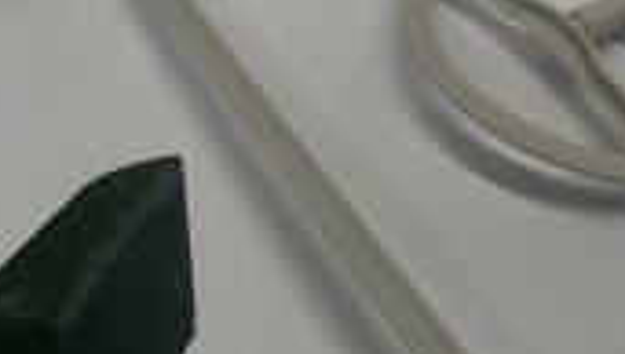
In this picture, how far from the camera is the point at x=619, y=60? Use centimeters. 25.6 centimeters
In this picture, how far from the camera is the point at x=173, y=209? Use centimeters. 9.6 centimeters
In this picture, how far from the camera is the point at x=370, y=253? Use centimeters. 22.9 centimeters
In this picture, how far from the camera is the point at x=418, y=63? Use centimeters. 26.4 centimeters
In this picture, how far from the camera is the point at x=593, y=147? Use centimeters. 24.0 centimeters
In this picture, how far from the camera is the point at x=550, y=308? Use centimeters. 21.4 centimeters
